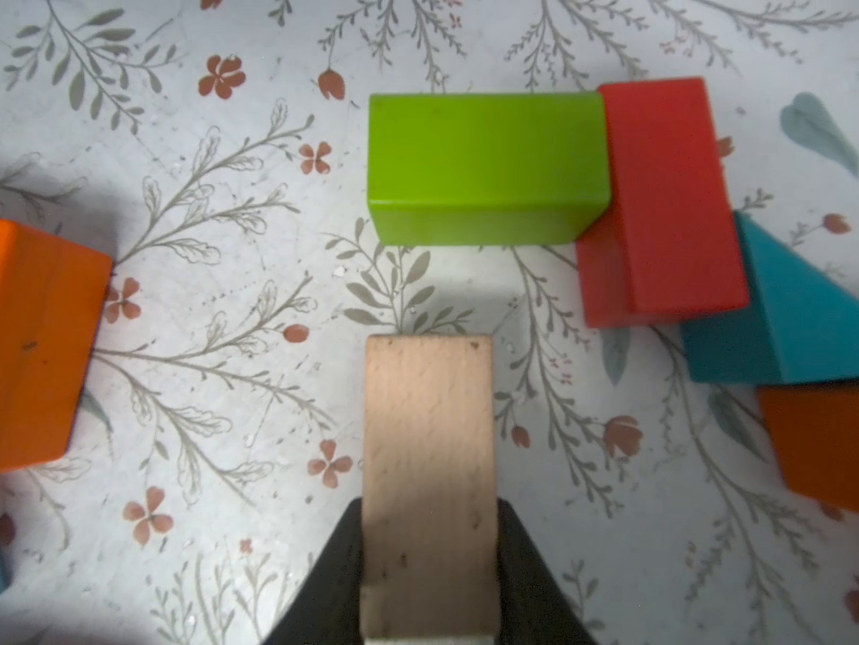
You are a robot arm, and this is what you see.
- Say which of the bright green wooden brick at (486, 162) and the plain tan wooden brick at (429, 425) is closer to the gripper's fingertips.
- Between the bright green wooden brick at (486, 162) and the plain tan wooden brick at (429, 425), the closer to the fingers is the plain tan wooden brick.
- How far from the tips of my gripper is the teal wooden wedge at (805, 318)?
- The gap between the jaw tips and the teal wooden wedge at (805, 318) is about 101 mm.
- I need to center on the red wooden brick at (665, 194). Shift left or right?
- Relative to the gripper, the red wooden brick at (665, 194) is on the right.
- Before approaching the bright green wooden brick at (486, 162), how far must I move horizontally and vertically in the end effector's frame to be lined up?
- In gripper coordinates, pointing the fingers straight at the bright green wooden brick at (486, 162) calls for a shift of 12 mm right and 80 mm up.
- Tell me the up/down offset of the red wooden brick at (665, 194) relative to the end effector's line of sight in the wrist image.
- Aligning the fingers with the red wooden brick at (665, 194), as seen in the wrist camera, takes a vertical move of 73 mm up.
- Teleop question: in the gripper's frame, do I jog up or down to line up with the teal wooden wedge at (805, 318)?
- For pointing at the teal wooden wedge at (805, 318), the required vertical shift in gripper coordinates is up.
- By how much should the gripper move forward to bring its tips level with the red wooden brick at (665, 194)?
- Depth-wise, along the approach, the red wooden brick at (665, 194) lies in front of the fingers by 31 mm.
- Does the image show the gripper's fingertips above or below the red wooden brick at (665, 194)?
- The gripper's fingertips appear below the red wooden brick at (665, 194) in the image.
